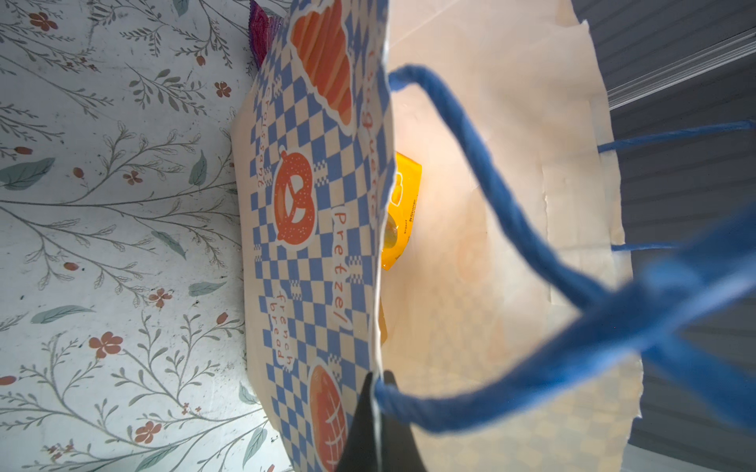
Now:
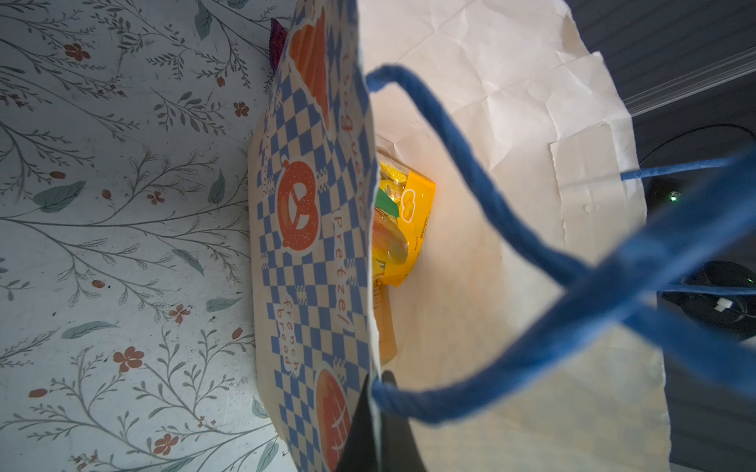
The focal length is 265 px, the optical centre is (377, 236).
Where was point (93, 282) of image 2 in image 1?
[66, 264]
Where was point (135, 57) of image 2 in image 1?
[107, 30]
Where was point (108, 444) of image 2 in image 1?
[85, 433]
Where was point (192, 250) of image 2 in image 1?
[173, 232]
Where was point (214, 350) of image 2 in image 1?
[198, 335]
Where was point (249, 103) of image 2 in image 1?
[231, 83]
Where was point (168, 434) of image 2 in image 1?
[150, 422]
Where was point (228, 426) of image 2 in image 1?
[214, 412]
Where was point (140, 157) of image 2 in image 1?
[115, 135]
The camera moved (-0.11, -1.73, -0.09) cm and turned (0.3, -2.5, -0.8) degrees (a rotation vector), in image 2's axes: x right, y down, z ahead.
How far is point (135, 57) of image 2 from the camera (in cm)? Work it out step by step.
In image 1: (107, 30)
Lens distortion: small, but non-square pixels can throw off triangulation
Estimated depth ~ 25.2 cm
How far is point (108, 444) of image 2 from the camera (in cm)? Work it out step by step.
In image 1: (85, 433)
Lens distortion: small, but non-square pixels can throw off triangulation
Estimated depth ~ 21.5 cm
